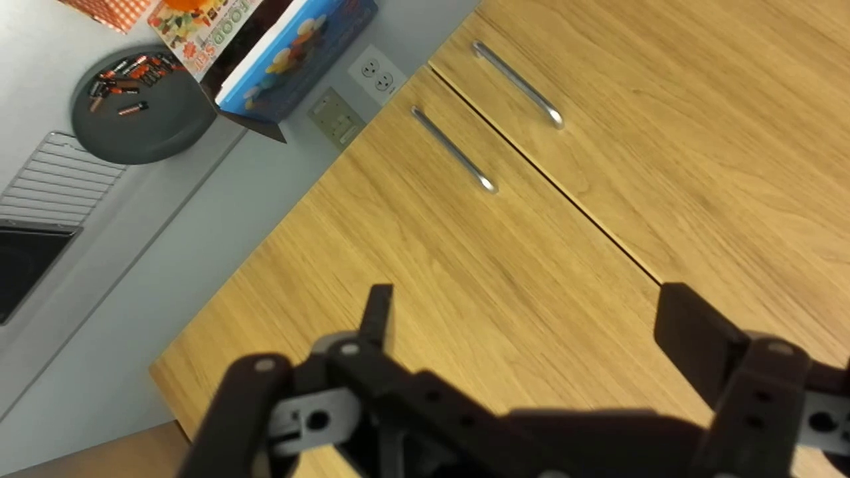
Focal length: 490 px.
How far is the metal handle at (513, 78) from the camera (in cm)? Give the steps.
Real span ≈ 10.7 cm
Edge pixels: (473, 42), (564, 125)
Apparent span = sqrt((564 - 473)^2 + (125 - 42)^2) = 123 px
Depth = focal length * real span / apparent span = 490 * 10.7 / 123 = 42.6 cm
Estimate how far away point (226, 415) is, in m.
0.093
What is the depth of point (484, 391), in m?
0.425
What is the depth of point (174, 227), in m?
1.052
